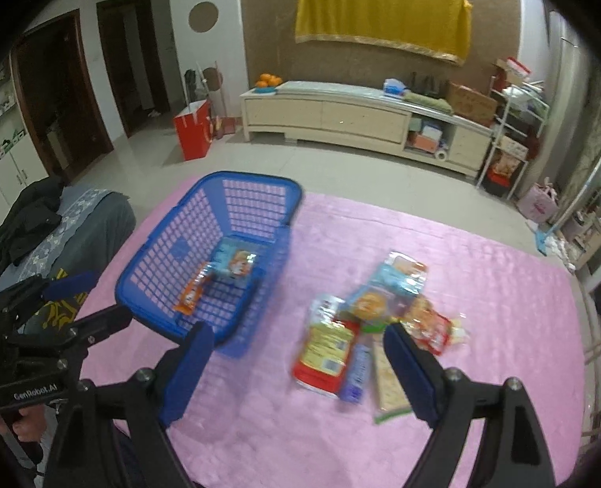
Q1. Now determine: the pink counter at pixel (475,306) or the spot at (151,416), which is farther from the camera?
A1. pink counter at pixel (475,306)

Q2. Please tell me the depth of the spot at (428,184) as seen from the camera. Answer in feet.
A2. 4.1

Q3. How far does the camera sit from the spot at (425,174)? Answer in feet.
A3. 4.3

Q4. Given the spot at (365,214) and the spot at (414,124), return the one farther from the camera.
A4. spot at (414,124)

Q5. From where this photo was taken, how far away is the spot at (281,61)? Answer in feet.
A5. 4.5

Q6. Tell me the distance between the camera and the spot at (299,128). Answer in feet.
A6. 4.7

